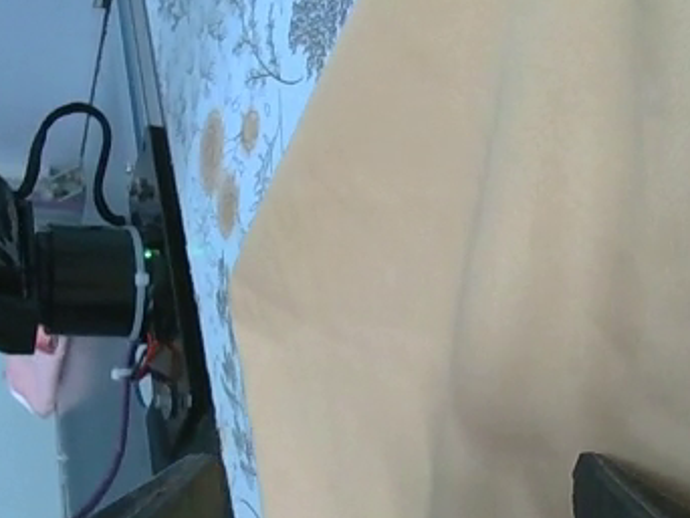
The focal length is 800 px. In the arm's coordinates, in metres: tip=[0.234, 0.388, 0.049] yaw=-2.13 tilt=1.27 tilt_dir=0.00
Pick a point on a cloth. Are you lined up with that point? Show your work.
Cloth: at (640, 186)
Going straight down, the gripper lands at: (525, 468)
Error right in the picture ~ 0.036 m
Error up in the picture ~ 0.051 m
Picture right, in the arm's axes = (cos(yaw), sin(yaw)) = (cos(-2.13), sin(-2.13)) = (-0.531, -0.848)
Picture up, in the arm's axes = (-sin(yaw), cos(yaw)) = (0.848, -0.531)
Move = error right * picture right + error up * picture up = 0.036 * (-0.531, -0.848) + 0.051 * (0.848, -0.531) = (0.024, -0.058) m
Target = tip + move = (0.234, 0.388) + (0.024, -0.058) = (0.258, 0.330) m
Length of the move = sqrt(0.024**2 + (-0.058)**2) = 0.063 m
Lined up (within 0.02 m)? 0.063 >= 0.02, so no
